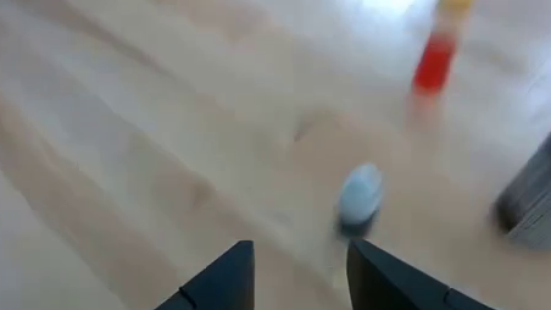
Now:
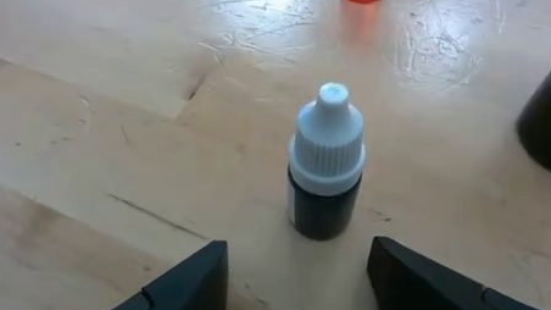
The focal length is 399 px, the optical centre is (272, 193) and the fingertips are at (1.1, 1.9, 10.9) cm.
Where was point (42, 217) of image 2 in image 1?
[205, 195]
